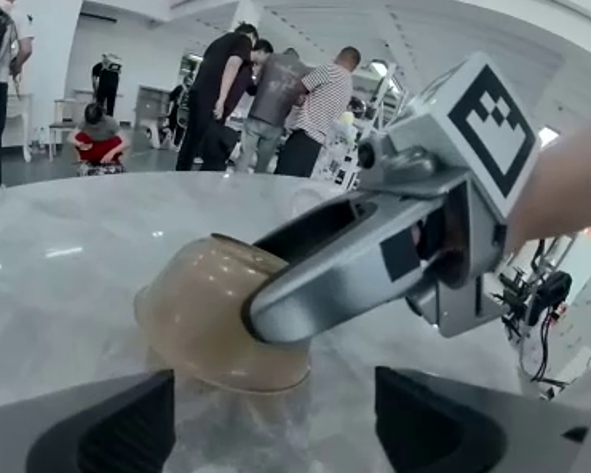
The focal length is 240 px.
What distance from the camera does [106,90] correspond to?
126.57 inches

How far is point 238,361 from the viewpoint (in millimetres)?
98

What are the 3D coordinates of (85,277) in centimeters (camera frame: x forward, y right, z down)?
(15.7, -17.3, 3.1)

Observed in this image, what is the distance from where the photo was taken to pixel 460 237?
118 mm

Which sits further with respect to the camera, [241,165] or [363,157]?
[241,165]

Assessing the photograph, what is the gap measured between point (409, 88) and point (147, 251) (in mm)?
4808

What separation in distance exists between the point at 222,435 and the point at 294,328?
7.8cm

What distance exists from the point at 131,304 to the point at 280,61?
2.221 m

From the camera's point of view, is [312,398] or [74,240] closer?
[312,398]

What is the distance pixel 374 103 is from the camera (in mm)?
1900

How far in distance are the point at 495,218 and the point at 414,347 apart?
169 millimetres

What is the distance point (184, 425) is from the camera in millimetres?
100

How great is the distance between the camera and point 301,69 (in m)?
1.821

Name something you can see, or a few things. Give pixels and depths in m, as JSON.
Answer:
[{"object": "brown bowl", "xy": [198, 320], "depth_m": 0.096}]

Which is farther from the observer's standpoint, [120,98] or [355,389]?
[120,98]

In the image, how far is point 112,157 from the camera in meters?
1.989

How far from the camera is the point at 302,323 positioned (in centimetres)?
10.3

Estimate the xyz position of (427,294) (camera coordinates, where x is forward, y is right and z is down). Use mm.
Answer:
(141, 84, 36)
